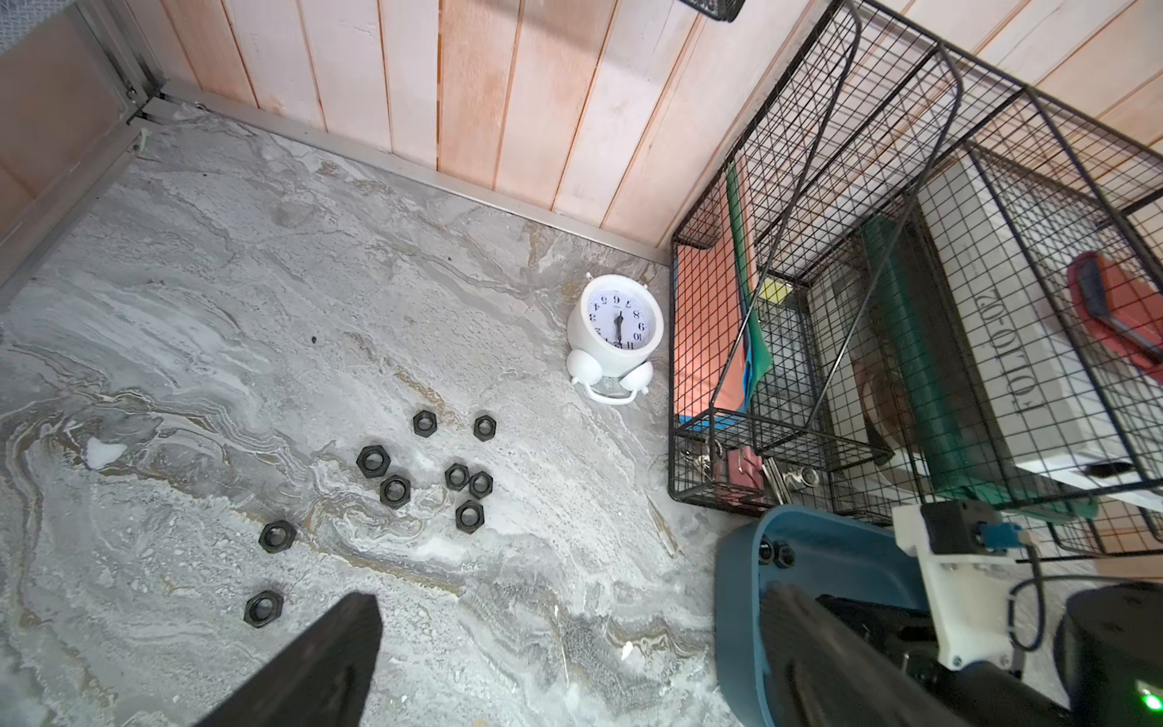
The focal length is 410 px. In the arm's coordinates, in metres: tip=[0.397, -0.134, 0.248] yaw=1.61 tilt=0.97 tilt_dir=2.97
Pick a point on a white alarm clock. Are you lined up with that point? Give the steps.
White alarm clock: pixel (615, 326)
Spot straight below the gripper: (477, 594)
Gap right in the picture ≈ 0.106 m
Gap up in the picture ≈ 0.213 m
Picture right, in the arm's axes = (cos(yaw), sin(yaw)) = (cos(1.61), sin(1.61)) = (-0.039, 0.999)
Picture up, in the arm's axes = (-sin(yaw), cos(yaw)) = (-0.999, -0.039)
Move = gap right · picture right + gap up · picture up = 0.106 · (-0.039, 0.999) + 0.213 · (-0.999, -0.039) = (-0.217, 0.098) m
New position = tip + move = (0.397, -0.134) + (-0.217, 0.098) = (0.180, -0.036) m
Distance to move = √((-0.217)² + 0.098²) = 0.238 m
Lined up (within 0.02 m)? 0.238 ≥ 0.02, so no
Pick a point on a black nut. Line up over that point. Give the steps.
Black nut: pixel (373, 460)
Spot straight below the gripper: (477, 594)
Gap right in the picture ≈ -0.086 m
Gap up in the picture ≈ 0.084 m
Picture right, in the arm's axes = (cos(yaw), sin(yaw)) = (cos(1.61), sin(1.61)) = (-0.039, 0.999)
Picture up, in the arm's axes = (-sin(yaw), cos(yaw)) = (-0.999, -0.039)
Move = gap right · picture right + gap up · picture up = -0.086 · (-0.039, 0.999) + 0.084 · (-0.999, -0.039) = (-0.081, -0.089) m
New position = tip + move = (0.397, -0.134) + (-0.081, -0.089) = (0.316, -0.223) m
Distance to move = √((-0.081)² + (-0.089)²) = 0.120 m
Already lined up (within 0.02 m)? 0.120 ≥ 0.02, so no
